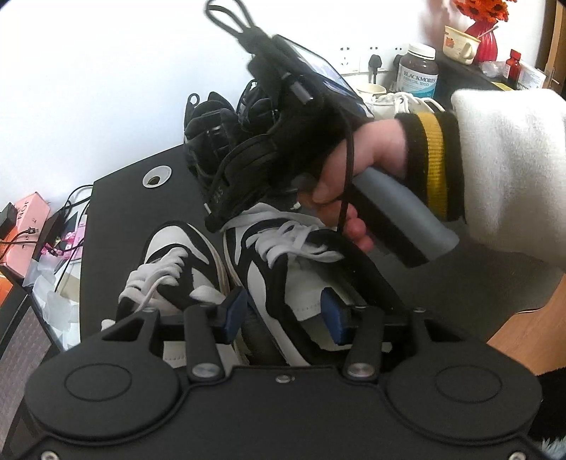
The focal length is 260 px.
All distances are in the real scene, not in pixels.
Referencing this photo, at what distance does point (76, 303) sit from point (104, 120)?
366 millimetres

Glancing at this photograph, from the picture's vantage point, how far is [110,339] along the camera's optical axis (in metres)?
0.07

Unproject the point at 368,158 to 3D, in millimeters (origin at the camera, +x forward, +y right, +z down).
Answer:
(147, 50, -42)

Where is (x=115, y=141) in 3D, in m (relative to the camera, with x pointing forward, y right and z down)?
(0.462, -0.362, -0.189)

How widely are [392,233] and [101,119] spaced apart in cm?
56.7

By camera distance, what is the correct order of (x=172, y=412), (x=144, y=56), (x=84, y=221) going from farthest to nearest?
(x=84, y=221) > (x=144, y=56) > (x=172, y=412)

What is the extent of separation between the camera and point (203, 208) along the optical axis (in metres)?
0.40

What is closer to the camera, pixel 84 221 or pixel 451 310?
pixel 451 310

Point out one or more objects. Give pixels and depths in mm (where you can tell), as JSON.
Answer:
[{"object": "supplement bottle", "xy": [419, 71], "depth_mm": 480}, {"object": "black table", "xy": [117, 212], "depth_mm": 408}, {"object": "pink box", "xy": [25, 226]}]

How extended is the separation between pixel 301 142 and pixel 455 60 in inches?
25.15

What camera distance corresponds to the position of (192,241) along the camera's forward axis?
25.6 centimetres

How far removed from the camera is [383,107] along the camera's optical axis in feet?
1.31

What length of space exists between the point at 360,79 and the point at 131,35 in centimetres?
53.6

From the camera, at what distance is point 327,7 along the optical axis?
0.41 metres

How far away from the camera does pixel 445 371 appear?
0.05 m

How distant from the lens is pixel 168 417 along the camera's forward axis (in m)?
0.04

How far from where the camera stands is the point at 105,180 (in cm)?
47.0

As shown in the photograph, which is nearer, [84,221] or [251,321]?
[251,321]
